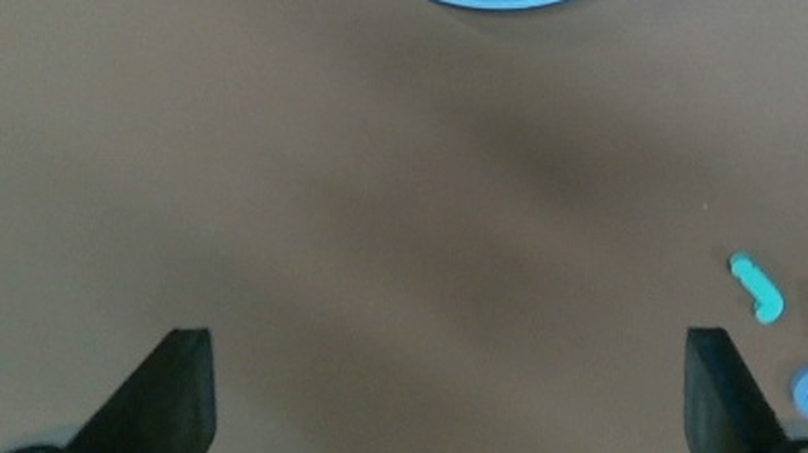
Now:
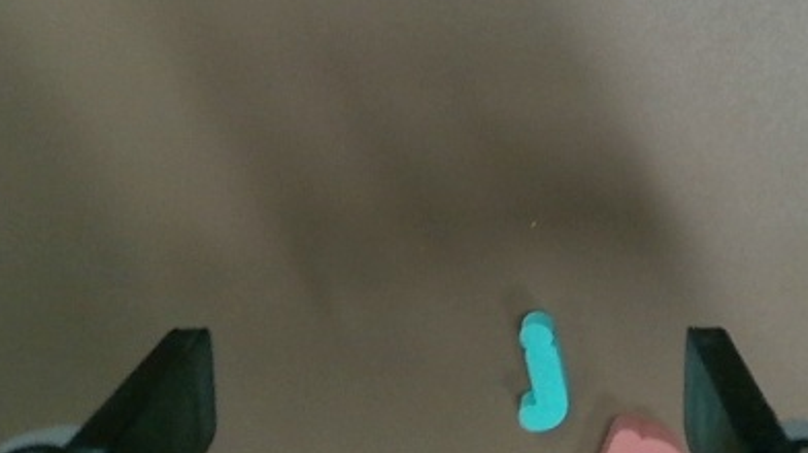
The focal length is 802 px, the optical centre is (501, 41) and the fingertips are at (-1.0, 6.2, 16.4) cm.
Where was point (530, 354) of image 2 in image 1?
[744, 279]
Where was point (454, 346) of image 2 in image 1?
[699, 297]
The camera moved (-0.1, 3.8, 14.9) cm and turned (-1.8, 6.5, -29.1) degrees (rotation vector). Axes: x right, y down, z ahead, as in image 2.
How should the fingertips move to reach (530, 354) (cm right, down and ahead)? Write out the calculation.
Same point in image 1: (744, 279)
Lens distortion: small
Without the rotation = (744, 279) rotated by (1.8, -6.5, 29.1) degrees = (515, 312)
Parallax in y = 312 - 354 = -42 px
Pixels from centre = 312 - 41 = 271 px
Depth = (focal length * move down - pixels from centre * move ahead) / parallax = (802 * 3.8 - 271 * 14.9) / (-42) = (3047.6 - 4037.9) / (-42) = -990.3 / (-42) = 23.6 cm
Right of the camera = (x - centre x) * depth / focal length = (530 - 501) * 23.6 / 802 = 0.9 cm
Down from the camera = (y - centre y) * depth / focal length = (354 - 41) * 23.6 / 802 = 9.2 cm
Offset = (right, down, depth) - fingertips = (0.9, 9.2, 23.6) - (-1.0, 6.2, 16.4) = (1.9, 3.0, 7.2) cm
Would the fingertips close on that exact spot? no
